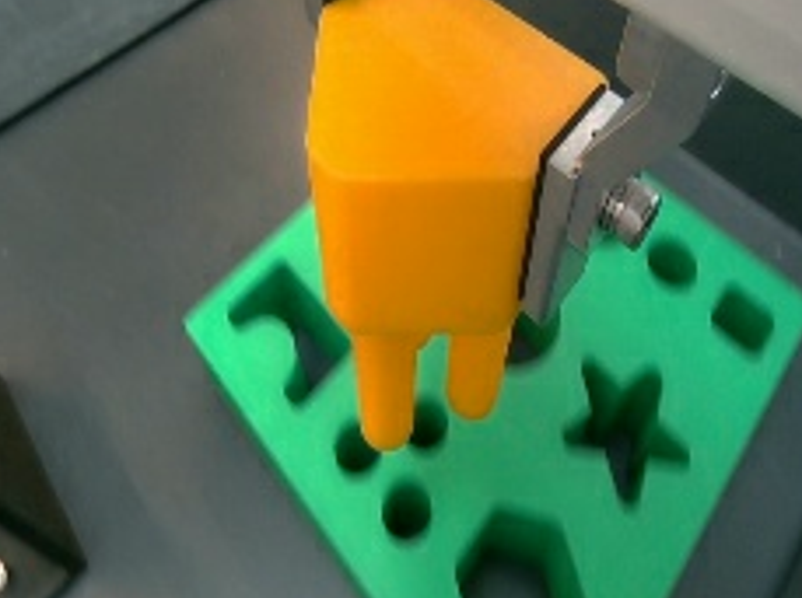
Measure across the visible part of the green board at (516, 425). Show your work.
True size ~ 24.0 cm
Endpoints: (337, 552), (753, 260)
Size in the image = sqrt((753 - 337)**2 + (552 - 260)**2) = 508 px
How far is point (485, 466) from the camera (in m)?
0.244
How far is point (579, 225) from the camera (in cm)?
11.1
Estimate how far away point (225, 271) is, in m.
0.358
